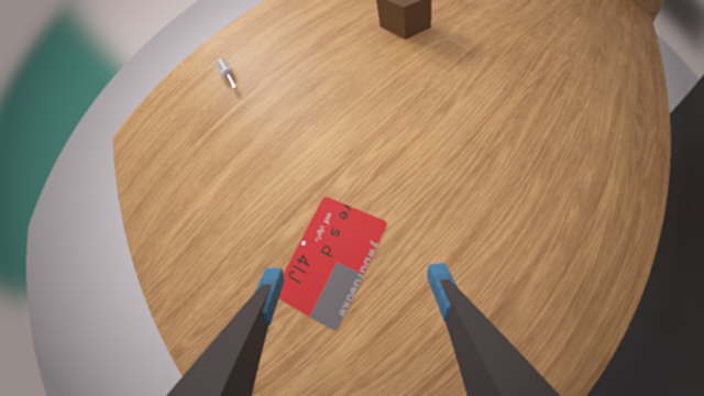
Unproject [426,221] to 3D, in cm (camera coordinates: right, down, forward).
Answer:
(5.3, 1.7, 17.7)

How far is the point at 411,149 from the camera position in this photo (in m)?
0.200

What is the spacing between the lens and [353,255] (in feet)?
0.581

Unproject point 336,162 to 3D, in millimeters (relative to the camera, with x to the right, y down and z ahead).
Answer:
(-13, -29, 208)

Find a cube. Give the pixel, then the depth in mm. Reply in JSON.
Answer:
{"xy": [405, 17], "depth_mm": 224}

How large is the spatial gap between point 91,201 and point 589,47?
283.5cm

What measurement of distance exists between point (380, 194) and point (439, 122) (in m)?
0.083

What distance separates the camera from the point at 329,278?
0.174 meters

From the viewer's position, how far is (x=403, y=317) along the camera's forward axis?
0.513 feet

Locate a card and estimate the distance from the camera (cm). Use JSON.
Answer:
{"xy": [331, 261], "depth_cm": 17.8}

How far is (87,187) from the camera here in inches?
58.47

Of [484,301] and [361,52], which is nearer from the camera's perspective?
[484,301]

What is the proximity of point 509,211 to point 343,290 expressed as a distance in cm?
13.5

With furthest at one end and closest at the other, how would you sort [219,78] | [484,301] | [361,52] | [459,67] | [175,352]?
1. [219,78]
2. [361,52]
3. [459,67]
4. [175,352]
5. [484,301]

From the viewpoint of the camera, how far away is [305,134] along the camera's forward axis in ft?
0.737

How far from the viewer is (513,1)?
0.267 metres

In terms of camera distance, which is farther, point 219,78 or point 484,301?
point 219,78

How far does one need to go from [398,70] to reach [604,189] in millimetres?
234

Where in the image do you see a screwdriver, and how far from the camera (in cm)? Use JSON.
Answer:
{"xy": [226, 70], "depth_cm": 27.3}

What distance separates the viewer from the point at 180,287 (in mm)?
192
